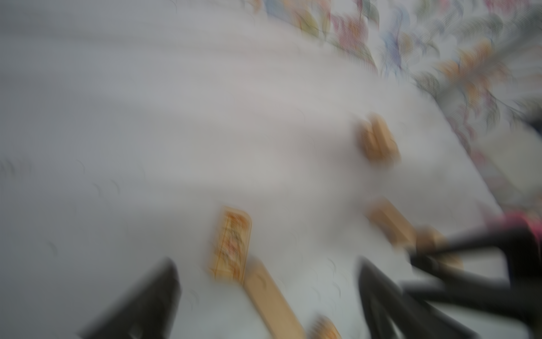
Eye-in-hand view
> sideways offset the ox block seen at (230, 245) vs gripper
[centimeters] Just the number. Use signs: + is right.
-4
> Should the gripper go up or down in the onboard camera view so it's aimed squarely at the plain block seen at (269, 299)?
down
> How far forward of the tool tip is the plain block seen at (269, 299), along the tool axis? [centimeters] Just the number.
5
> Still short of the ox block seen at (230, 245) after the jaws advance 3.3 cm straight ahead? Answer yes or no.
yes
